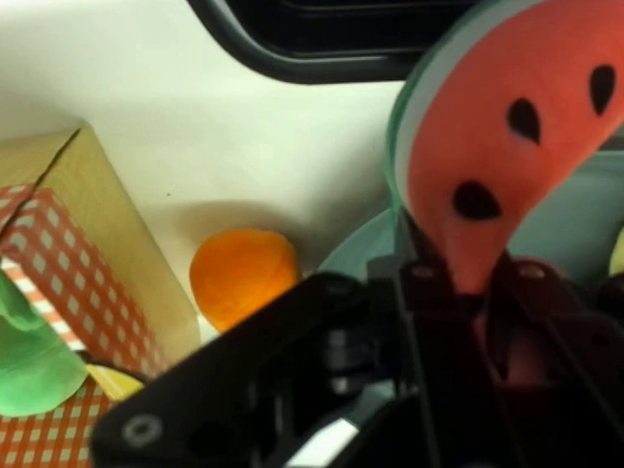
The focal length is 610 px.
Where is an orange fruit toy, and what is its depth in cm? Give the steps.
Pixel: (242, 270)
Endpoints: (196, 298), (286, 238)
Size in pixels = sqrt((286 - 196)^2 + (298 - 238)^2) = 108 px
Physical size: about 5.1 cm
Distance = focal length * physical size / size in pixels = 610 * 5.1 / 108 = 28.8 cm
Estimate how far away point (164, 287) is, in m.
0.300
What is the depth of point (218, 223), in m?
0.298
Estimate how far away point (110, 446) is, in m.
0.082
